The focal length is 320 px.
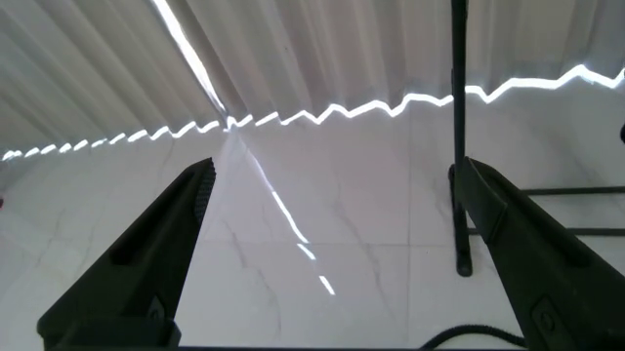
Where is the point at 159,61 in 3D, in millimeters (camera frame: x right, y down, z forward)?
(-729, -571, 1541)

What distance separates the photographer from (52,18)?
1468 millimetres

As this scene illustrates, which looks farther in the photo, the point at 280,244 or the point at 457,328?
the point at 280,244

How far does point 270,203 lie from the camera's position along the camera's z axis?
1.283m

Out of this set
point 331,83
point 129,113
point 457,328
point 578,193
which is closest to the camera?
point 457,328

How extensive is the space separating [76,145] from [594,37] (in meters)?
2.814

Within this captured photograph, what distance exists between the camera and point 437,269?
904 mm

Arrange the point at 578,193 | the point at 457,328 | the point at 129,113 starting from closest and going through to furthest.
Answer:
the point at 457,328 < the point at 578,193 < the point at 129,113

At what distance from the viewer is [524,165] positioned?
3.424 ft

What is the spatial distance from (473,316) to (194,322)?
822 millimetres

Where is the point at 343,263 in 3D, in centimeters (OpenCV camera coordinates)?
(10.7, 26.9, 100.5)

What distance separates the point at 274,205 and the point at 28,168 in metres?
1.960

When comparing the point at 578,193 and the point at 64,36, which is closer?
the point at 578,193

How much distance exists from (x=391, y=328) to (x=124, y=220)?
1.267m

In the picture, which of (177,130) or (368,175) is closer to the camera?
(368,175)

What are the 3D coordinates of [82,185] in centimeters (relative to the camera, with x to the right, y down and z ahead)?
(-128.4, 3.9, 178.9)

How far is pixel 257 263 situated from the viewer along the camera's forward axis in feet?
3.618

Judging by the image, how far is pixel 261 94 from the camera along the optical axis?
1.611m

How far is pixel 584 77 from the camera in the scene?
121.4 centimetres

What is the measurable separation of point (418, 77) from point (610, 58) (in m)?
0.683

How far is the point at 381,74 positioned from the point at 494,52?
1.497 ft

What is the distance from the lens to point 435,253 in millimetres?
938

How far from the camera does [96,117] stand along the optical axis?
1.928 m
